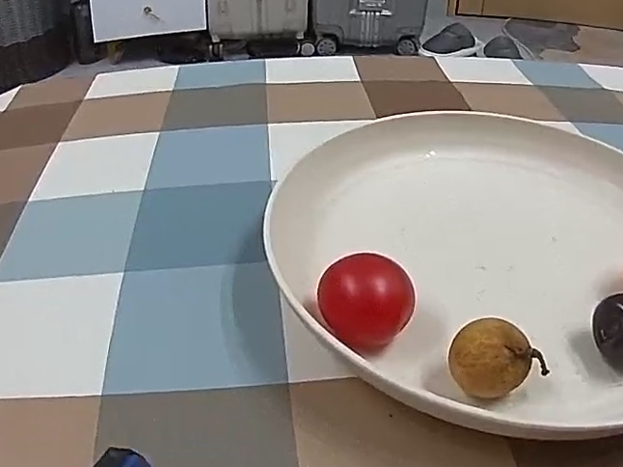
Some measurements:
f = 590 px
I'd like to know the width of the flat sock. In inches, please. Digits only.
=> flat sock not found
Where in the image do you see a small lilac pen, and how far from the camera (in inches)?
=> not found
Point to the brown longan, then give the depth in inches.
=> <488, 358>, 7.8 in
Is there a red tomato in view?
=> yes
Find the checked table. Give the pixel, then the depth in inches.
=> <185, 295>, 9.6 in
